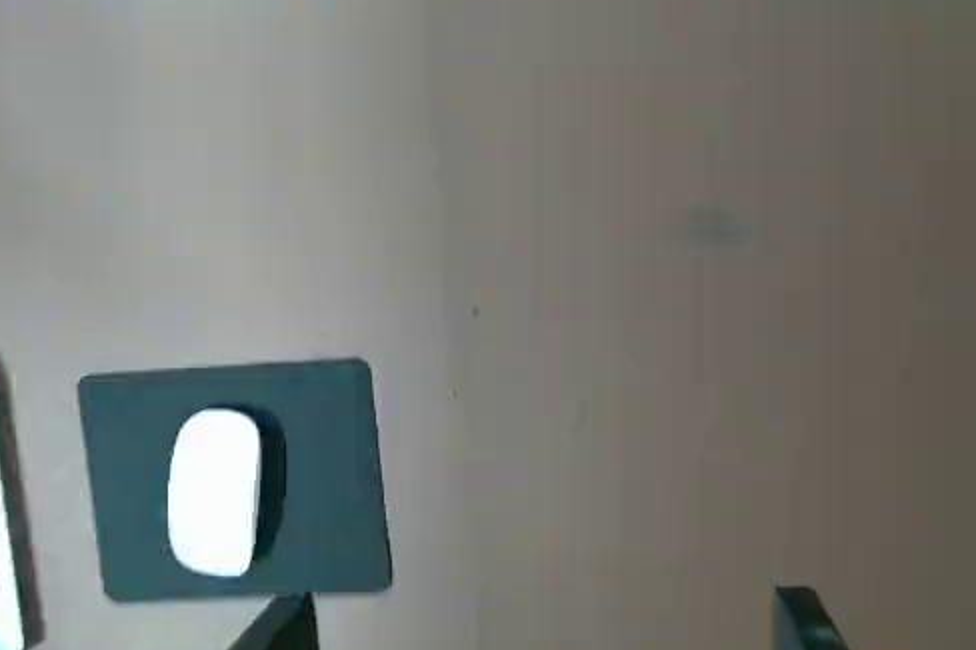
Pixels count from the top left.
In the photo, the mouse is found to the left of the gripper.
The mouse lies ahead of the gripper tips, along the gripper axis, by 13.6 inches.
